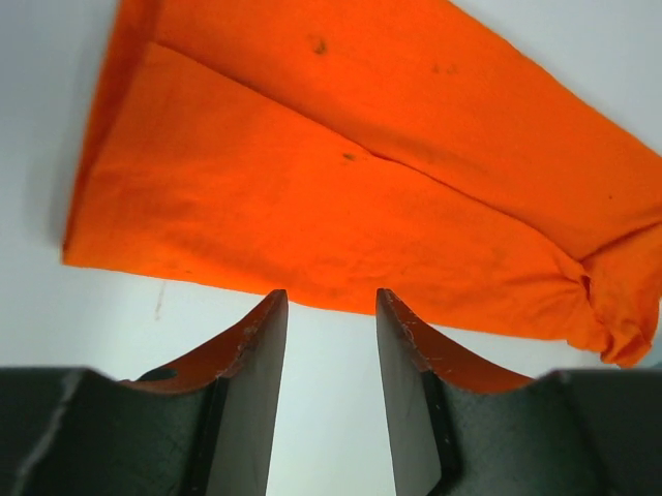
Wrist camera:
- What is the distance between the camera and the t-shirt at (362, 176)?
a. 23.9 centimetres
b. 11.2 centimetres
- a
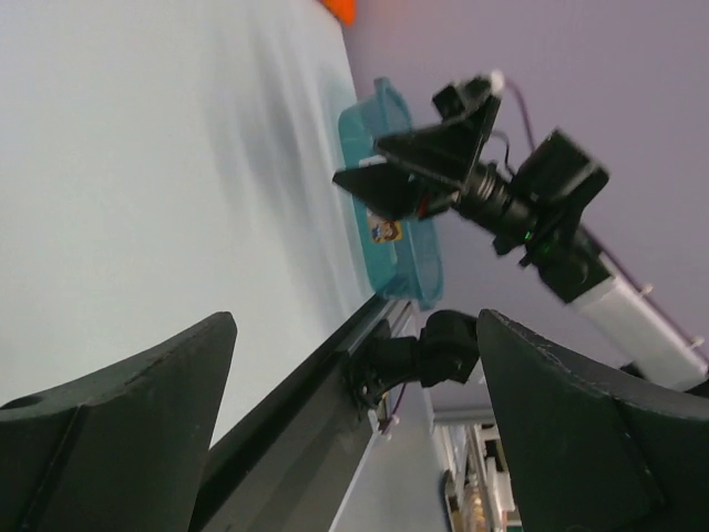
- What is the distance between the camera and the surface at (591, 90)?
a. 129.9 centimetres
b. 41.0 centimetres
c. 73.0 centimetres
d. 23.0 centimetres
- c
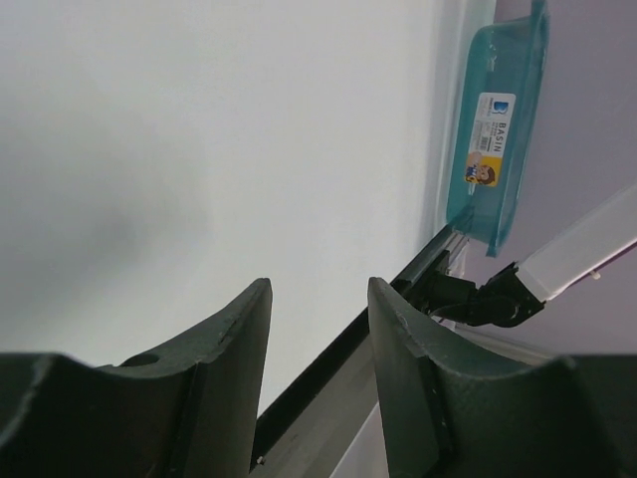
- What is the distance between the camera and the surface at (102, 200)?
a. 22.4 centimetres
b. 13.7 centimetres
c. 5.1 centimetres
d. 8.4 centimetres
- b
